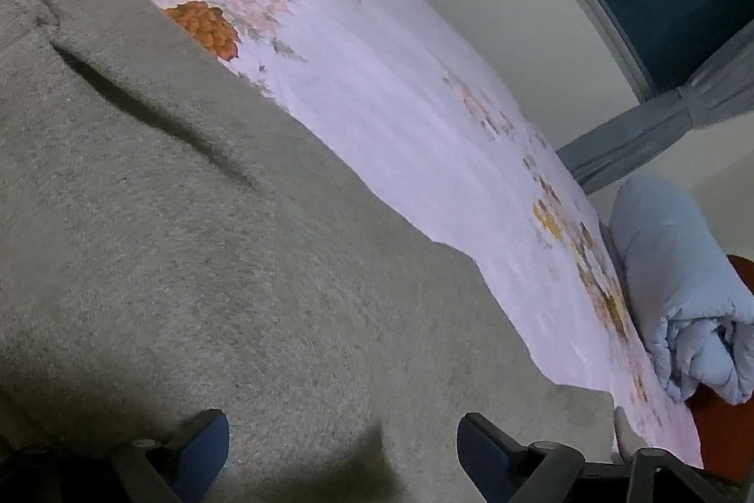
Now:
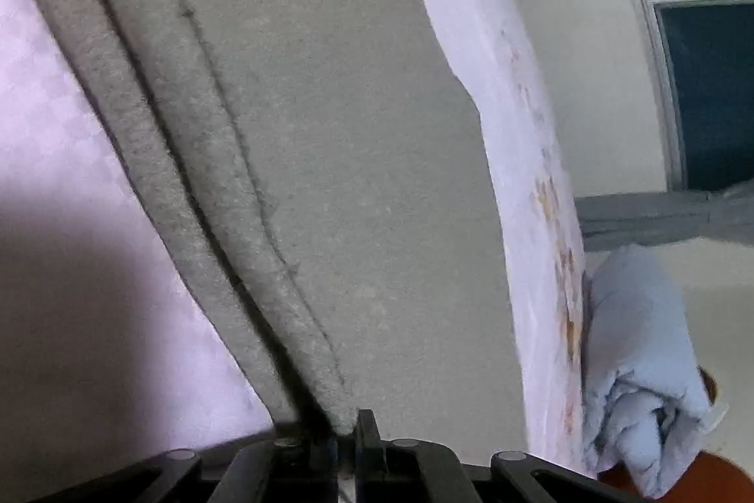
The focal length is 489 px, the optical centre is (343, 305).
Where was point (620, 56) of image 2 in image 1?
out of view
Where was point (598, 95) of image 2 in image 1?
[540, 44]
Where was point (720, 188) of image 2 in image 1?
[687, 79]
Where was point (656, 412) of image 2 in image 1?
[715, 331]
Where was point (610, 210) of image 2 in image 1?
[598, 146]
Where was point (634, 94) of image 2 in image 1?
[572, 28]
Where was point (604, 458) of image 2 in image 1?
[684, 387]
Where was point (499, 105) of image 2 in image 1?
[480, 186]
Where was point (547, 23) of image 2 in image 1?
[464, 0]
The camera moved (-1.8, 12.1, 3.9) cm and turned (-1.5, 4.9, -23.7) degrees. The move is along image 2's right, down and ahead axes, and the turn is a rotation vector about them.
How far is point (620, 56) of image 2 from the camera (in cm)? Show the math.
Same point in image 1: out of view, so can't triangulate
Estimated depth ≈ 129.3 cm
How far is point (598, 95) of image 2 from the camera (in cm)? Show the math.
Same point in image 1: (540, 44)
Lens distortion: too large to triangulate
Estimated depth ≈ 141.1 cm
